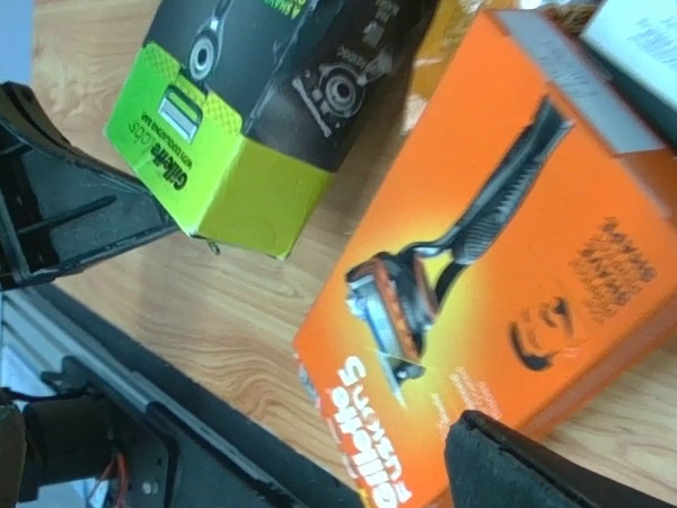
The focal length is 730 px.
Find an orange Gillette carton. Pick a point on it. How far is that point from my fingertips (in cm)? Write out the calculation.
Where the fingertips would meet: at (230, 423), depth ~ 14.9 cm
Orange Gillette carton: at (545, 244), depth ~ 20.6 cm
Forward = object depth - fingertip depth = 20.6 - 14.9 = 5.7 cm
Right of the fingertips ~ 8.9 cm
Down from the fingertips ~ -4.4 cm
Distance = sqrt(forward**2 + right**2 + down**2) = sqrt(5.7**2 + 8.9**2 + (-4.4)**2) = 11.4 cm
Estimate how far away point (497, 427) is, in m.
0.13
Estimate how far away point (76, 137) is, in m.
0.61
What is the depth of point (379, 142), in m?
0.32
